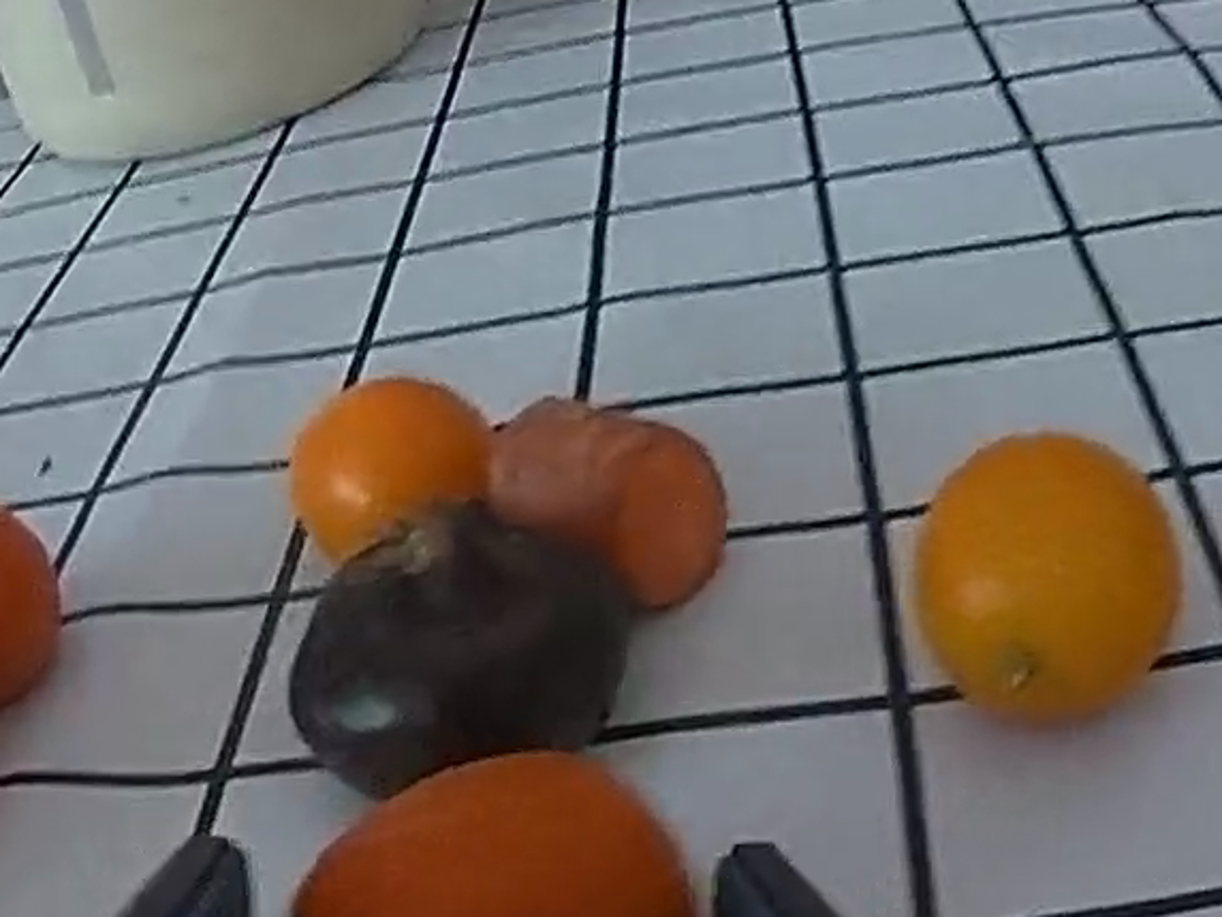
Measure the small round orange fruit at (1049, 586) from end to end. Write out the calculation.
Real span ≈ 3.4 cm
Endpoints: (981, 449), (1108, 704)
Span in the image = sqrt((1108 - 981)^2 + (704 - 449)^2) = 285 px
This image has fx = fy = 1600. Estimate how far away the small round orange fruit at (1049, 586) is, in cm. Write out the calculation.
Distance = focal length * real span / span in the image = 1600 * 3.4 / 285 = 19.1 cm
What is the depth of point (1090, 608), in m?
0.173
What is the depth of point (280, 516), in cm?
27.3
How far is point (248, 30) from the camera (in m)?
0.420
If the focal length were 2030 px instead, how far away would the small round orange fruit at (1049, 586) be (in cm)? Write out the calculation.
Distance = focal length * real span / span in the image = 2030 * 3.4 / 285 = 24.2 cm
